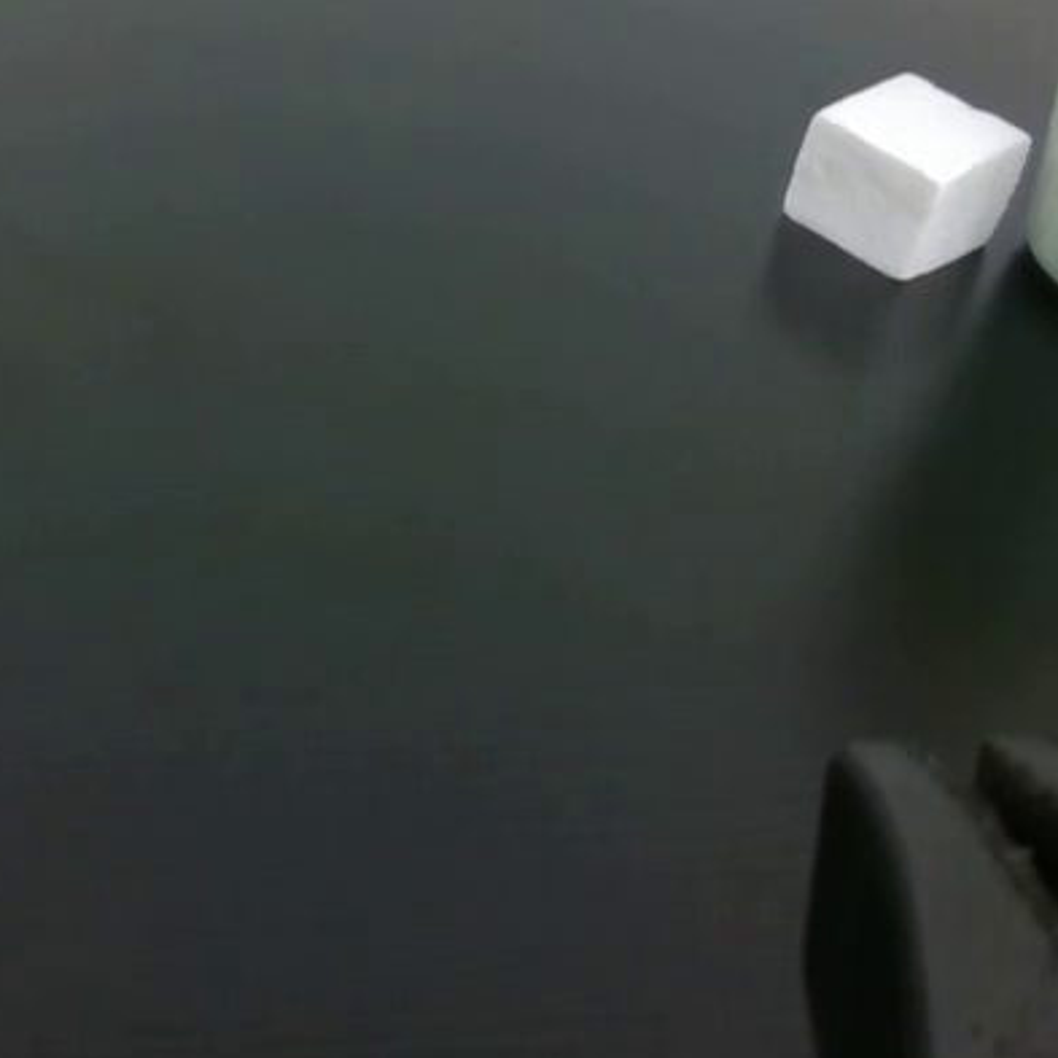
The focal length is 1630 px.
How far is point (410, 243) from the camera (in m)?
0.37
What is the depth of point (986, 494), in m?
0.31
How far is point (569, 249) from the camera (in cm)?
37.0
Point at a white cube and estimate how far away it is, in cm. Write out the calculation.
Location: (908, 173)
Edges: (808, 128), (996, 222)
Size in the image = sqrt((996 - 808)^2 + (222 - 128)^2) = 210 px
Physical size: about 4.7 cm
Distance = focal length * physical size / size in the image = 1630 * 4.7 / 210 = 36.5 cm
